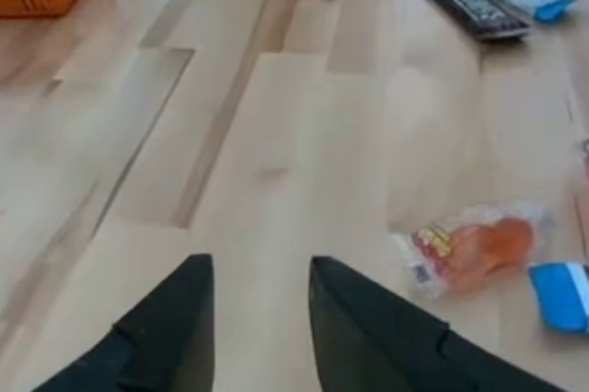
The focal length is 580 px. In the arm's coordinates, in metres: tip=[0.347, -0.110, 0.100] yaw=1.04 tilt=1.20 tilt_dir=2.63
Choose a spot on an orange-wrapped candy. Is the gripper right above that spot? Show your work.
Orange-wrapped candy: at (481, 243)
Spot straight below the gripper: below the image
Gap right in the image ≈ 0.090 m
Gap up in the image ≈ 0.083 m
Image right, in the arm's axes = (cos(yaw), sin(yaw)) = (cos(1.04), sin(1.04)) = (0.506, 0.862)
Image up, in the arm's axes = (-sin(yaw), cos(yaw)) = (-0.862, 0.506)
Move = gap right × image right + gap up × image up = 0.090 × (0.506, 0.862) + 0.083 × (-0.862, 0.506) = (-0.026, 0.120) m
New position = tip + move = (0.347, -0.110) + (-0.026, 0.120) = (0.321, 0.010) m
Length of the move = √((-0.026)² + 0.120²) = 0.123 m
Lined up (within 0.02 m)? 0.123 ≥ 0.02, so no
